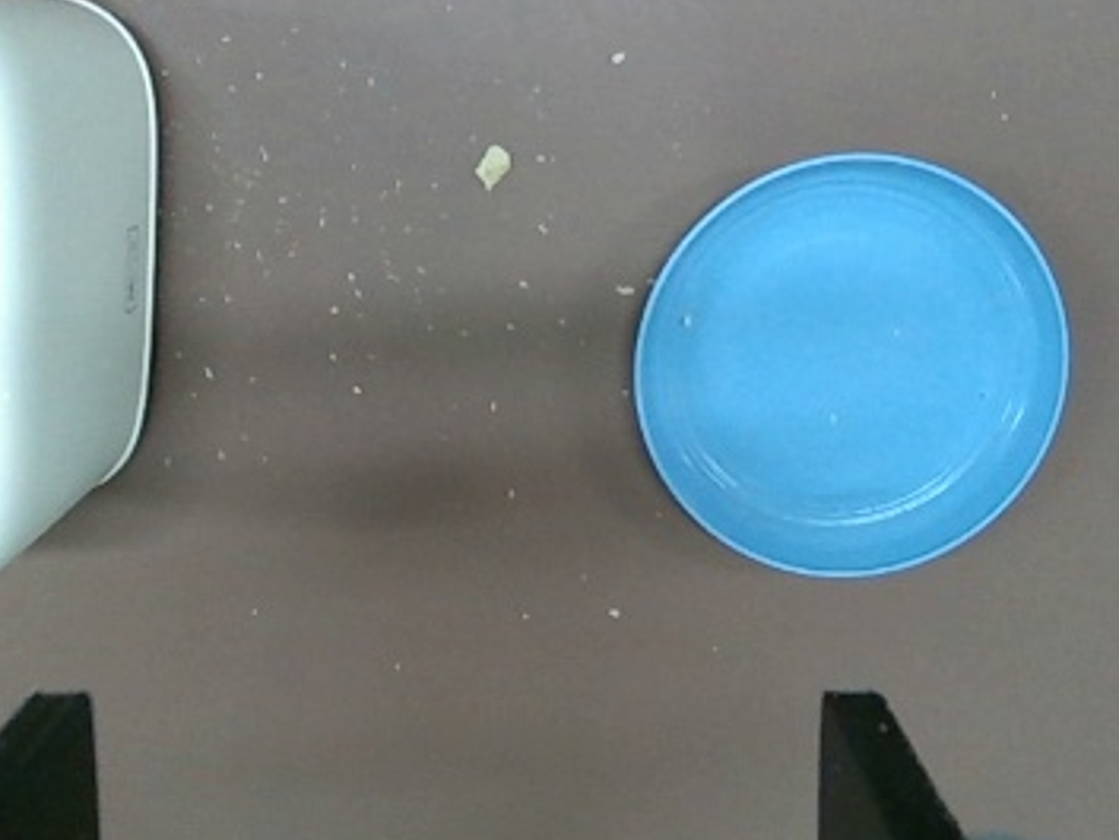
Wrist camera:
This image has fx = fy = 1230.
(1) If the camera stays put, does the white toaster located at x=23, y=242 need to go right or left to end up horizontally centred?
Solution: right
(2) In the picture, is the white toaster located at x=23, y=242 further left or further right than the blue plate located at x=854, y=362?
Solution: left
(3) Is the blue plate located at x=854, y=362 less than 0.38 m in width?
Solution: Yes.
